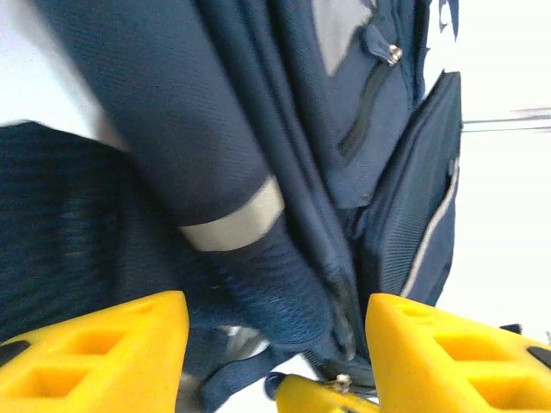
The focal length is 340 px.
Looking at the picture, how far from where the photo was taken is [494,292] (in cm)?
59.0

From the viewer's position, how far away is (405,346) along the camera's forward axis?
6.8 cm

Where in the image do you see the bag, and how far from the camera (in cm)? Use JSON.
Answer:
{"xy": [396, 172], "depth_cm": 20.6}

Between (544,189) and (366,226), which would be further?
(544,189)

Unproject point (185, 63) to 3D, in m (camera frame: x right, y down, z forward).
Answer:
(-0.021, -0.034, 0.081)

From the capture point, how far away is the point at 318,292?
132 mm

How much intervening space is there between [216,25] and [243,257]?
69mm

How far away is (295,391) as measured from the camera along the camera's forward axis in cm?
15.6

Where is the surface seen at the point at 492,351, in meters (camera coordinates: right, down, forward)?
(0.042, 0.028, 0.064)

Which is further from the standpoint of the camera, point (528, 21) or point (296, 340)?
point (528, 21)

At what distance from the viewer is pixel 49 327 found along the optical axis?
70 millimetres

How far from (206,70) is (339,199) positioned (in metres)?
0.089

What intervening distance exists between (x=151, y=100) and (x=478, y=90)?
66.2 centimetres

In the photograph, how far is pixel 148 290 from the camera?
0.103 m

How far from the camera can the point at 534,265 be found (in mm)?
573

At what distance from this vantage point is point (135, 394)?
6.3cm

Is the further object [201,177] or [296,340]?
[296,340]

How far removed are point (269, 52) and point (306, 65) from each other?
1.9cm
